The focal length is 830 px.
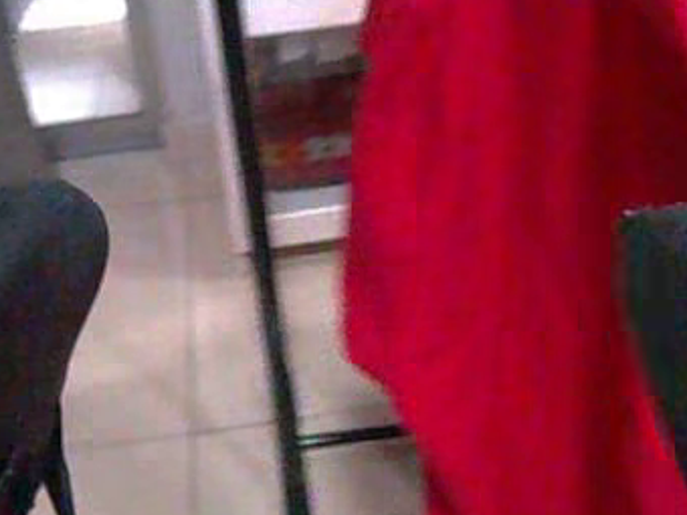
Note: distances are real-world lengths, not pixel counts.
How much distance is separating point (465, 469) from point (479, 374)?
0.050 meters

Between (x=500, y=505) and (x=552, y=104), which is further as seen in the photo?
(x=500, y=505)

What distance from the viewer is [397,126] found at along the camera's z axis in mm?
359

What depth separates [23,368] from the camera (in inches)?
3.01

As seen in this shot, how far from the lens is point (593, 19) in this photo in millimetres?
294

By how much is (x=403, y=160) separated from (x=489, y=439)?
0.142 meters

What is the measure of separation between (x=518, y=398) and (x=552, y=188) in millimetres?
107

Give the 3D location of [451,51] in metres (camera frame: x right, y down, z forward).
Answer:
(0.044, -0.084, 0.332)

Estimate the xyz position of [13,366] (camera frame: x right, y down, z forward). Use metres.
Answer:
(-0.030, 0.010, 0.074)

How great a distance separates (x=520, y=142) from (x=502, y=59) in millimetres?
35

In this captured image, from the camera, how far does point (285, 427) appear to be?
2.984ft

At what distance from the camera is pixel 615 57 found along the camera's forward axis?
29.5cm

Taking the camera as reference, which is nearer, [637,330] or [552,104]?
[637,330]

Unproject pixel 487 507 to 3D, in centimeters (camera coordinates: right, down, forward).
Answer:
(7.0, 12.1, 42.0)

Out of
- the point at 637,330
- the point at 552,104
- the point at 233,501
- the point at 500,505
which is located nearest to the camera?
the point at 637,330

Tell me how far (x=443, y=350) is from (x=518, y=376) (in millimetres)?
35

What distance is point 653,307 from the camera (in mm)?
95

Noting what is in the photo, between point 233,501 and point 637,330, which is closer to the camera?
point 637,330

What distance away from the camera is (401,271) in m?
0.382

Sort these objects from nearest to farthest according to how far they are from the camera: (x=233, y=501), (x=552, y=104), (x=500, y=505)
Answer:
1. (x=552, y=104)
2. (x=500, y=505)
3. (x=233, y=501)

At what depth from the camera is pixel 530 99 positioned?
0.328m

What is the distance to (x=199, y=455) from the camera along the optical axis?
108.1cm

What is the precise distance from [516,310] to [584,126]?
9.5 cm
